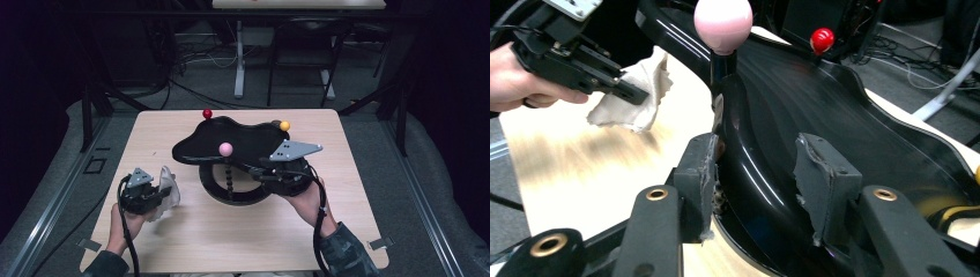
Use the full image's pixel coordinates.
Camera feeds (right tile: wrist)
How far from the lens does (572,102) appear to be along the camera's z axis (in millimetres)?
293

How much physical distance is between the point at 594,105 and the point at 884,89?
1.65 metres

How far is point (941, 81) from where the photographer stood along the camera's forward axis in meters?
1.62

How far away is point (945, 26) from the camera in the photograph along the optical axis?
160.0 cm

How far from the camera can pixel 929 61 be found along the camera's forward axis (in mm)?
1748

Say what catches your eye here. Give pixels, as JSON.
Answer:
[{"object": "pink ball", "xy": [722, 22]}]

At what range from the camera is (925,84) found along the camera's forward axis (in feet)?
5.25

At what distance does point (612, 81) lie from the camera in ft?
0.99

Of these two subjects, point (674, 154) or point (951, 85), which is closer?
point (674, 154)

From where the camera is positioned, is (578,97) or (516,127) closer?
(578,97)

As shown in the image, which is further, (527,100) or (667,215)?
(527,100)

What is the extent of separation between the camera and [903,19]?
1792 millimetres

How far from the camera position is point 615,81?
304mm

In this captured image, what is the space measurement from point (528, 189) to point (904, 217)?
0.42 metres

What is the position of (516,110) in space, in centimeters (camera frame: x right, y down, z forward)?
(-37.8, -5.1, 43.1)

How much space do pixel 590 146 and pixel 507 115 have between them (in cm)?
17.1

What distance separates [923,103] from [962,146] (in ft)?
4.30

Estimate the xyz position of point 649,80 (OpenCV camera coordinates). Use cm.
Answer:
(-10.9, -7.6, 32.1)
